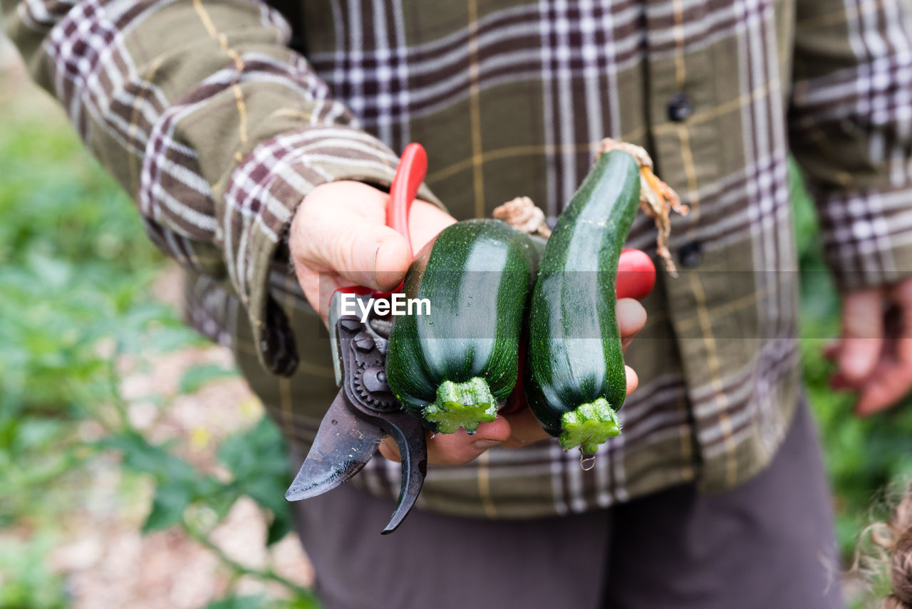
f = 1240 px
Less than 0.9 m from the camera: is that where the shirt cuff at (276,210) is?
Yes
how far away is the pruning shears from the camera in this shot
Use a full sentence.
From where the picture was taken, the pruning shears are about 0.548 m away.
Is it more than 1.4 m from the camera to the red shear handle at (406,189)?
No
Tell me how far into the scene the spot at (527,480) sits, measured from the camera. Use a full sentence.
By my estimate, the spot at (527,480) is 0.738 m from the camera.
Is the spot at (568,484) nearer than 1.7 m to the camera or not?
Yes
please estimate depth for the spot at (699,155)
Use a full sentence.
The estimated depth of the spot at (699,155) from the camera is 0.730 m.
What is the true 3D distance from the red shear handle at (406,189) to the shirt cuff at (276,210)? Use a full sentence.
Measured in 3D, the distance from the red shear handle at (406,189) to the shirt cuff at (276,210) is 0.062 m.
